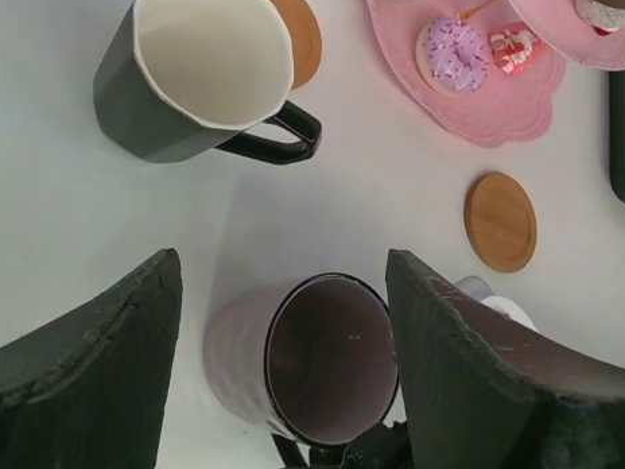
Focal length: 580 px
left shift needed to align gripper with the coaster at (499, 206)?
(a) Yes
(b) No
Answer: (b)
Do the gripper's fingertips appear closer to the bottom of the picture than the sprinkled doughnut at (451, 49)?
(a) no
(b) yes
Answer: (b)
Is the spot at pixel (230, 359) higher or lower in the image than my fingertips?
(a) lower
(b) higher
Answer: (a)
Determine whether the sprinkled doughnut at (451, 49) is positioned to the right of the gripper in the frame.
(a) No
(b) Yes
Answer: (b)
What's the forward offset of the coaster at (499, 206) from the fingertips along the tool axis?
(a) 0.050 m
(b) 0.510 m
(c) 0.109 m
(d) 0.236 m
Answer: (d)
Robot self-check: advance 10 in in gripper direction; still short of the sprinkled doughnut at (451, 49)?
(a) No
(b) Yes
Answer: (b)
